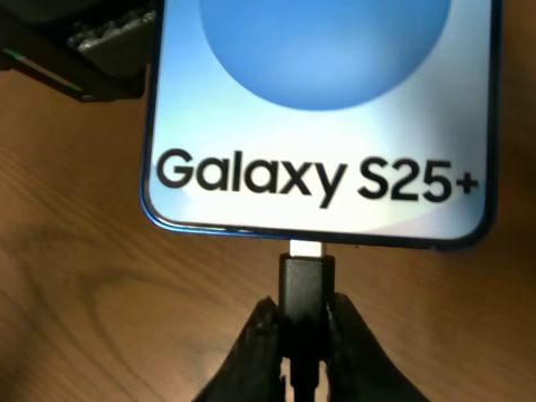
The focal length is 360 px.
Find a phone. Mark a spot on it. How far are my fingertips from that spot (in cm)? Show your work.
Where the fingertips would meet: pixel (293, 332), depth ≈ 9.5 cm
Phone: pixel (322, 116), depth ≈ 7.6 cm
Ahead = object depth - fingertip depth = 7.6 - 9.5 = -1.9 cm
Right of the fingertips ≈ 0.6 cm
Down from the fingertips ≈ -5.2 cm
Distance = √(ahead² + right² + down²) = √((-1.9)² + 0.6² + (-5.2)²) = 5.6 cm
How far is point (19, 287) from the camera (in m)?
0.307
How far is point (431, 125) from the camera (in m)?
0.073
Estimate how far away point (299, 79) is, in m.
0.077
